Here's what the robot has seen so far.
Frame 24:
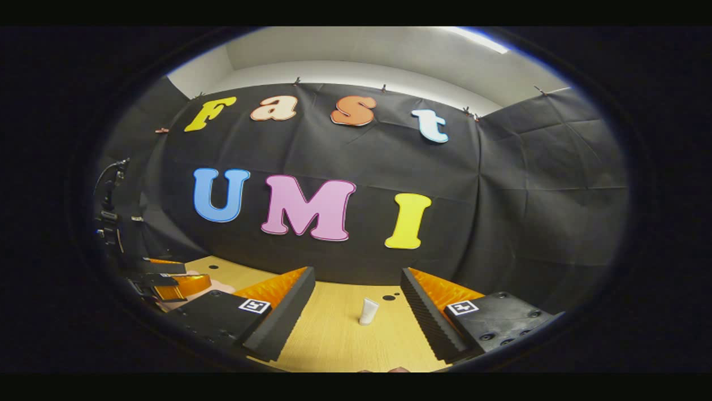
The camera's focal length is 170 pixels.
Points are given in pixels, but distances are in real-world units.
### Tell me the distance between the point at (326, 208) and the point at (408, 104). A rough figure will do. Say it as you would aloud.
Seventy-three centimetres

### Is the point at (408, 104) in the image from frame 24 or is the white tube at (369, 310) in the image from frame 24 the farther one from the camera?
The point at (408, 104) in the image from frame 24

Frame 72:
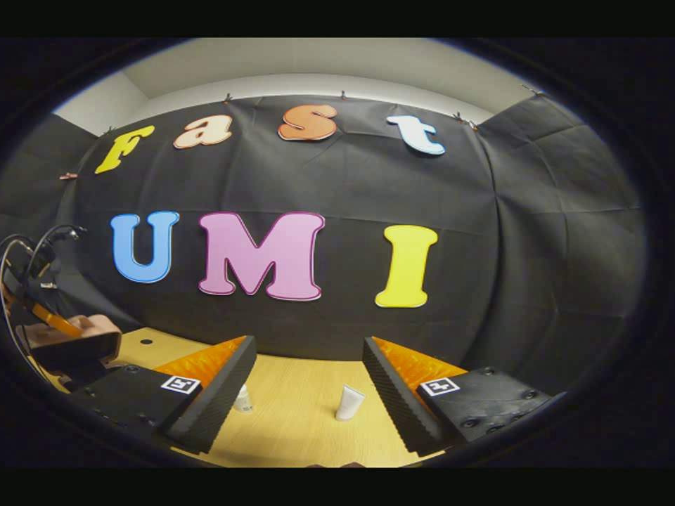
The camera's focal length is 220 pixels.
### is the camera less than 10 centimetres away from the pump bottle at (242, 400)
No

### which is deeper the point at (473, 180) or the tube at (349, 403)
The point at (473, 180)

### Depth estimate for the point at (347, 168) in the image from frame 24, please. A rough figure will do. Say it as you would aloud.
Sixty-nine centimetres

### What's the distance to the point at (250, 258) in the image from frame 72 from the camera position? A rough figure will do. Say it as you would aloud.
Fifty-eight centimetres

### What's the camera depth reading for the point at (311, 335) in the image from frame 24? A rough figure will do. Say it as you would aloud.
Thirty-four centimetres

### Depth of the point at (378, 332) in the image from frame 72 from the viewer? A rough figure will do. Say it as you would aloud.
Sixty-three centimetres

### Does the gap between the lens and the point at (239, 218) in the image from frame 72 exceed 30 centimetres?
Yes

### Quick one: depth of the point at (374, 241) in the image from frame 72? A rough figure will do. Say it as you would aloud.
Sixty-one centimetres

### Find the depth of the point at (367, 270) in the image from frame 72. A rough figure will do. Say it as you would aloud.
Sixty-one centimetres

